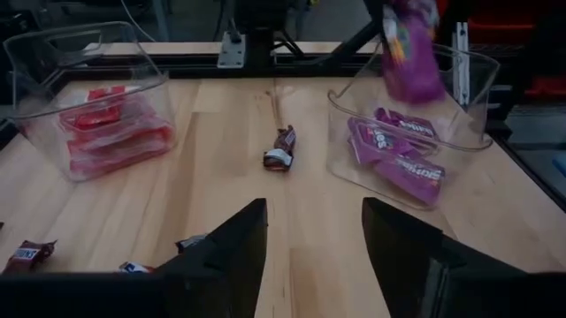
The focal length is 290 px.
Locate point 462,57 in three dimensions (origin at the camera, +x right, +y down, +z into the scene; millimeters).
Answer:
(328, -191, 522)

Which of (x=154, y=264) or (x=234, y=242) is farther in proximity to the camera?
(x=154, y=264)

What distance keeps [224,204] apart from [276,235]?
0.07 meters

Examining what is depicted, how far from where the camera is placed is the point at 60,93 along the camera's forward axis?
0.50 meters

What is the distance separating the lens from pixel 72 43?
500 mm

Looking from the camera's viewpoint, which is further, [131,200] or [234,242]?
[131,200]

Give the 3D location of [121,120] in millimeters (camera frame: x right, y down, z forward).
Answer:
(-205, -51, 357)

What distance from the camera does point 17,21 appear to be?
1681 mm

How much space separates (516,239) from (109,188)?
1.560 feet

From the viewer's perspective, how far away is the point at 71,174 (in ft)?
1.15

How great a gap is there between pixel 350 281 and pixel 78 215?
0.996ft

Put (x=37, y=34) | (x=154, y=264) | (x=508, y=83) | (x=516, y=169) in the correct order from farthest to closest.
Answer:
(x=508, y=83) → (x=37, y=34) → (x=516, y=169) → (x=154, y=264)

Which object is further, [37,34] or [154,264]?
[37,34]

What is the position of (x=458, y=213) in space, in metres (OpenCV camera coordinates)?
(0.206, 0.062, 0.337)

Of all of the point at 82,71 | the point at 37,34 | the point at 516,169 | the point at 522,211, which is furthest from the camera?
the point at 82,71

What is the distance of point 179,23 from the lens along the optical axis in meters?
2.89

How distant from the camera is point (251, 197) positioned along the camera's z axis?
34.5cm

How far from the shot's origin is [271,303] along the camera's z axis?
0.26 m

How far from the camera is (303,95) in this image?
1.701ft

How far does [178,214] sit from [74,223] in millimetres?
110

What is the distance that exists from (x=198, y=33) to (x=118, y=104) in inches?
106.71

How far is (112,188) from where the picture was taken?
0.35 meters

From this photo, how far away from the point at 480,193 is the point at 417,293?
0.36 m
